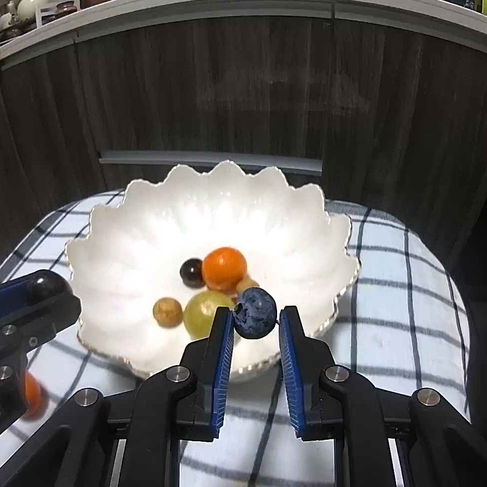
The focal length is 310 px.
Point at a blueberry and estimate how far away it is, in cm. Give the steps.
Pixel: (255, 314)
Endpoints: (255, 287), (255, 340)
Apparent size = 340 − 287 = 53 px
Physical size ≈ 2.1 cm
Depth = focal length × physical size / apparent size = 310 × 2.1 / 53 = 12.3 cm
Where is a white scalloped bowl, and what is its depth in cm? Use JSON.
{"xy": [133, 239], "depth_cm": 34.1}
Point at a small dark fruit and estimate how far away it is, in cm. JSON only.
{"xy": [192, 272], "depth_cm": 29.8}
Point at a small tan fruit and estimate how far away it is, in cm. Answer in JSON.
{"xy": [167, 312], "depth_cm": 26.0}
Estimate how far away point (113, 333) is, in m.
0.241
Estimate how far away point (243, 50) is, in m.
0.517
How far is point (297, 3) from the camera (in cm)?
43.8
